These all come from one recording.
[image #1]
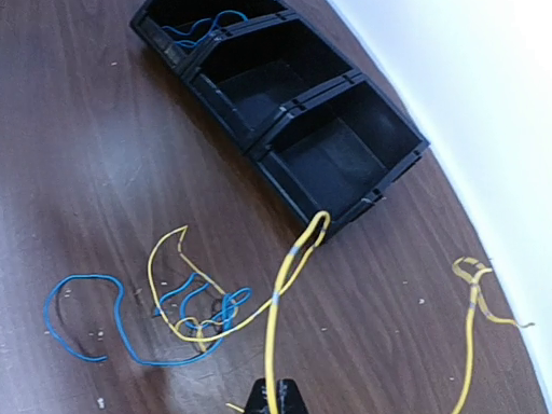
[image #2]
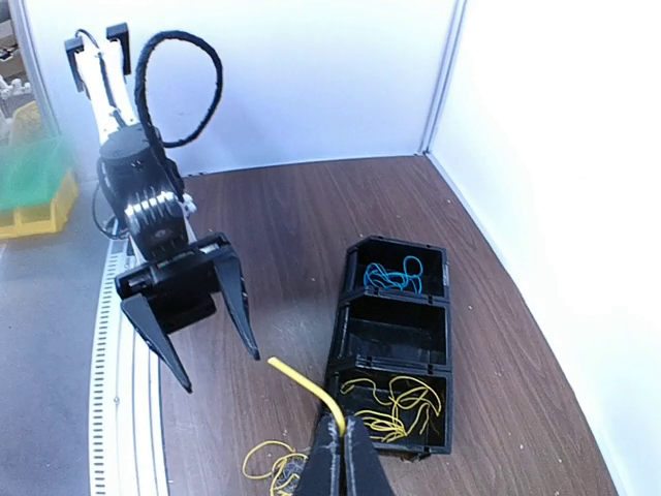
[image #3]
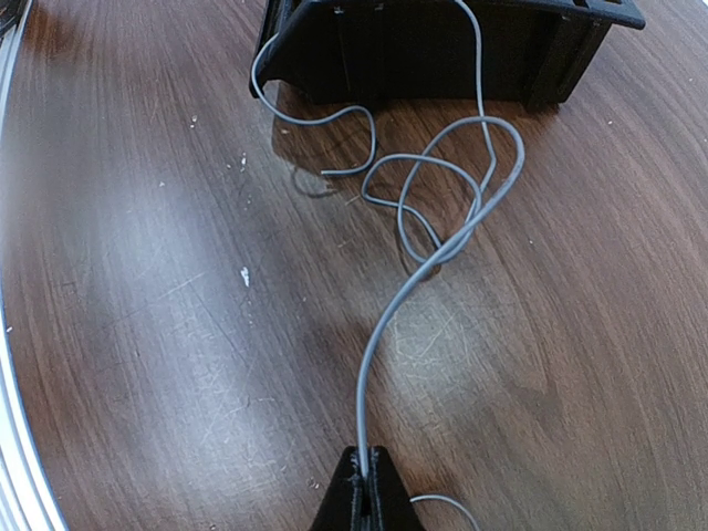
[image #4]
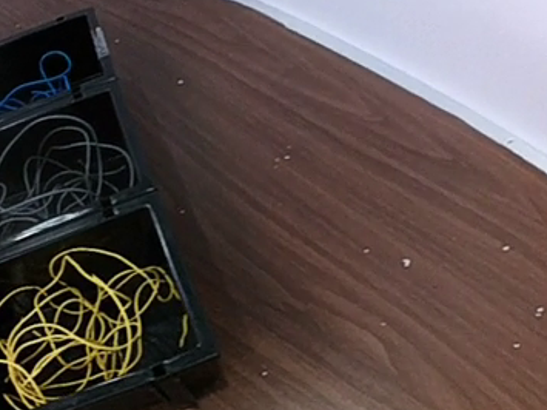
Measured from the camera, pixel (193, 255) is forty centimetres away.
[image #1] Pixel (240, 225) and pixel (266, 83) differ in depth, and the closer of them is pixel (240, 225).
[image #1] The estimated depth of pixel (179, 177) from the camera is thirty-seven centimetres.
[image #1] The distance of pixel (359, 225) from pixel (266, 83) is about twenty-two centimetres.
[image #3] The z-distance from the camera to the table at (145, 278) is seventeen centimetres.
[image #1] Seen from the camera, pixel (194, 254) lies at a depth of thirty-four centimetres.
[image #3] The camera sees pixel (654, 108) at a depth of eighteen centimetres.
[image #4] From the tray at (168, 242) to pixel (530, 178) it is thirty-two centimetres.
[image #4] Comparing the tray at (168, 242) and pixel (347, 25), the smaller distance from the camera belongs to the tray at (168, 242).
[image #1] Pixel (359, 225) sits forty-two centimetres from the camera.
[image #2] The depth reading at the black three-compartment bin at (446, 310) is fifty-three centimetres.
